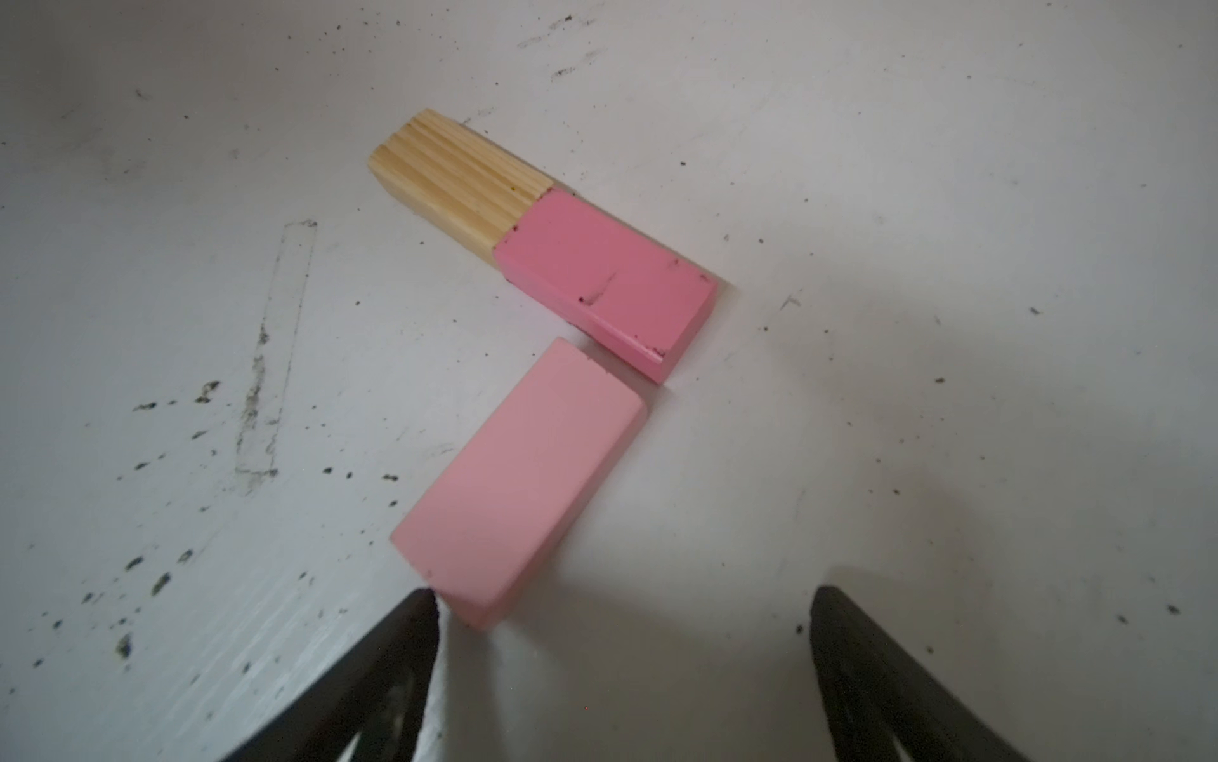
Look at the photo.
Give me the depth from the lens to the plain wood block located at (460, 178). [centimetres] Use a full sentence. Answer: The plain wood block located at (460, 178) appears at a camera distance of 14.0 cm.
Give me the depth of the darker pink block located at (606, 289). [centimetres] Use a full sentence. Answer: The darker pink block located at (606, 289) appears at a camera distance of 12.2 cm.
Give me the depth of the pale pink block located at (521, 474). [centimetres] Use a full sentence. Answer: The pale pink block located at (521, 474) appears at a camera distance of 10.5 cm.
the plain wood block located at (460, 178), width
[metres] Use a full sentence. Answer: A gripper closing on the plain wood block located at (460, 178) needs an opening of about 0.033 m.
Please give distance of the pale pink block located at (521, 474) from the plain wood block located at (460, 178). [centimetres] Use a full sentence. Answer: Going straight from the pale pink block located at (521, 474) to the plain wood block located at (460, 178) covers 9.4 cm.
